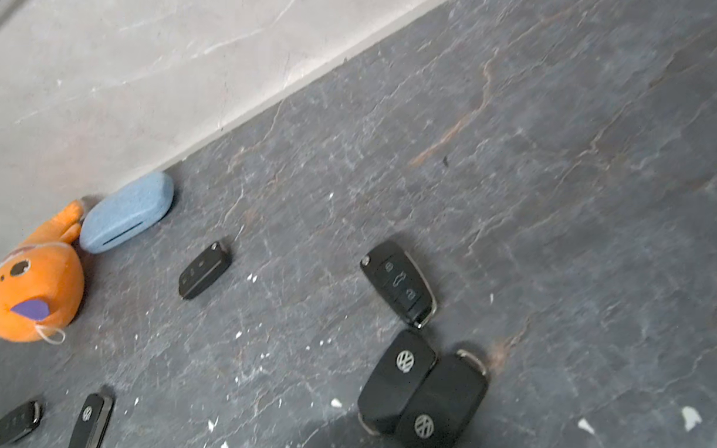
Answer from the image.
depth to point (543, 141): 12.1 in
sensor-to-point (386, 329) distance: 11.8 in
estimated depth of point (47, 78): 18.4 in
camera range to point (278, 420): 12.1 in
